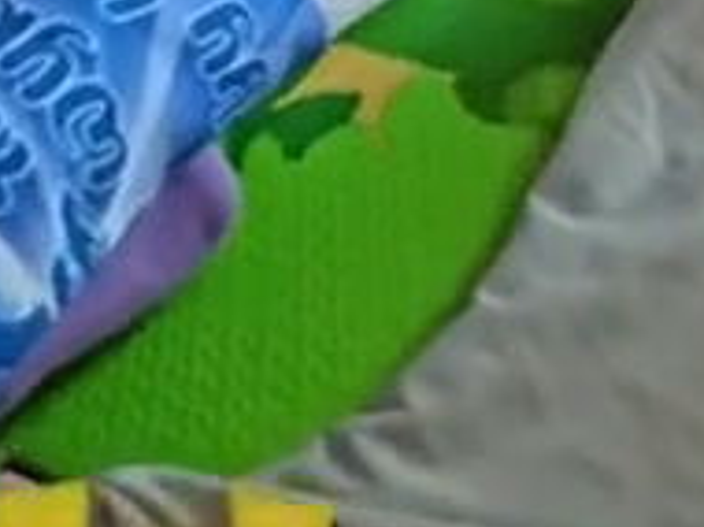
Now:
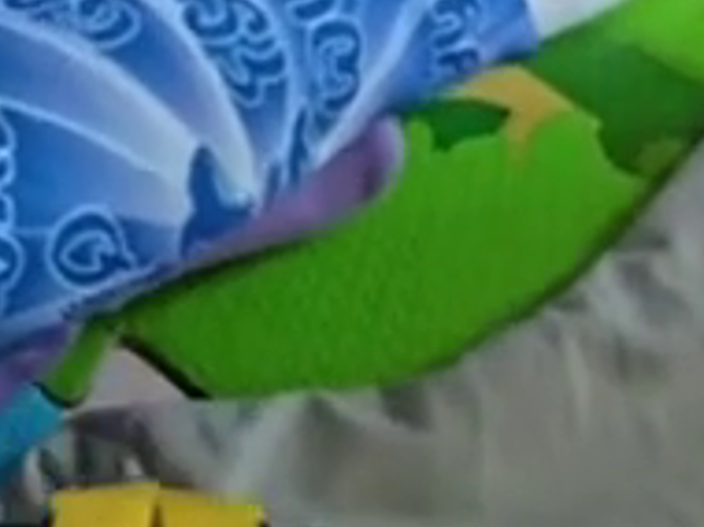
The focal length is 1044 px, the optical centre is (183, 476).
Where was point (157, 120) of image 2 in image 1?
out of view
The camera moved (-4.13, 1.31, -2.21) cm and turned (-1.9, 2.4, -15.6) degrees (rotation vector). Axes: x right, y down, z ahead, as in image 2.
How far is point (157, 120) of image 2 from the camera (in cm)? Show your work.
Match in image 1: out of view, so can't triangulate
Depth by eye ≈ 20.7 cm
